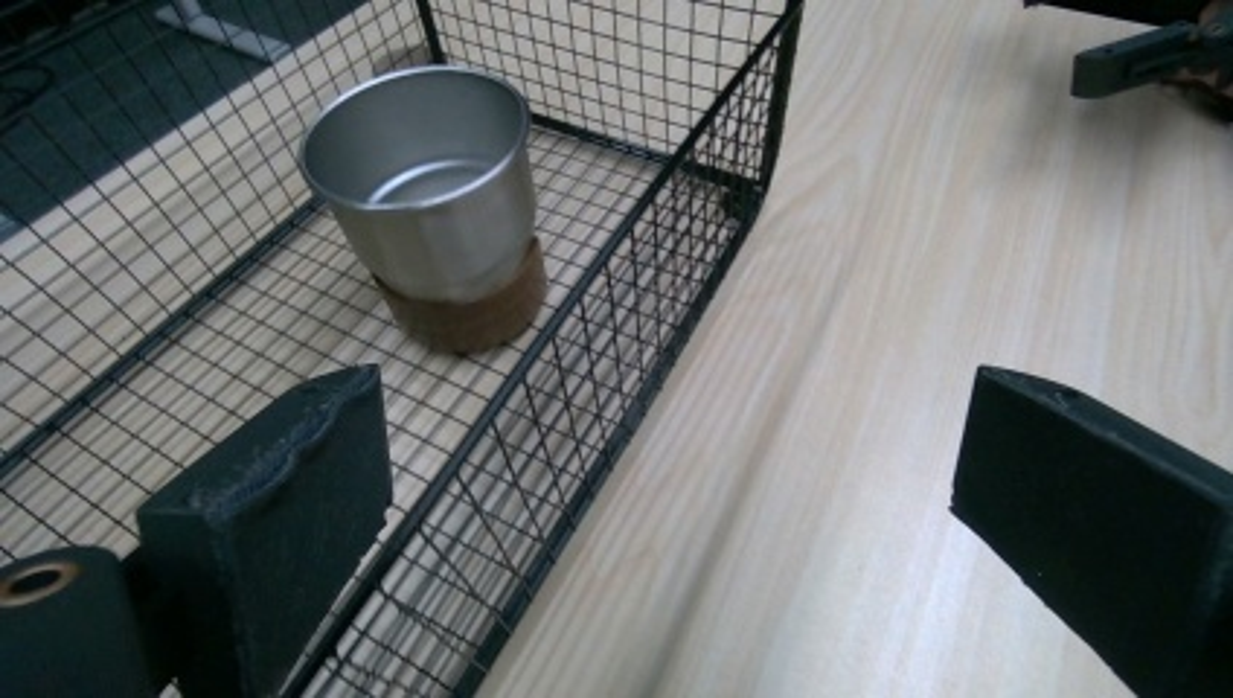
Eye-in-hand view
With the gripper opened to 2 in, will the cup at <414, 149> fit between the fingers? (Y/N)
N
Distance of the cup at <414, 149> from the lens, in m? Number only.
0.259
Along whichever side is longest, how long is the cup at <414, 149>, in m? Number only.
0.105
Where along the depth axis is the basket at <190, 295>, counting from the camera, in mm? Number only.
301
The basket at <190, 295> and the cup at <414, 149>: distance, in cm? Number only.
14.1
